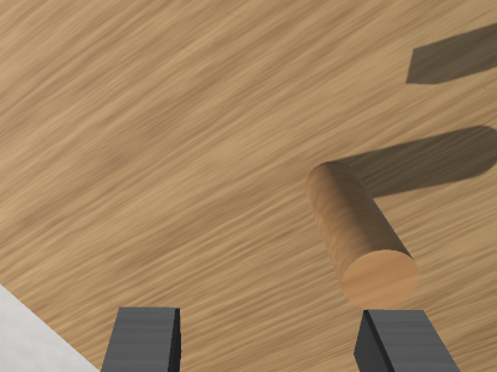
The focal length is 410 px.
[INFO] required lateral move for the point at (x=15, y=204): left
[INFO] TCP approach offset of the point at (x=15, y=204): 12.8 cm
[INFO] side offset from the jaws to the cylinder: right: 4.2 cm
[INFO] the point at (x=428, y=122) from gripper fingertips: 15.9 cm
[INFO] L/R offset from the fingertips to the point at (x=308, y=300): right: 4.5 cm
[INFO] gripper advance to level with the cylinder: 5.9 cm
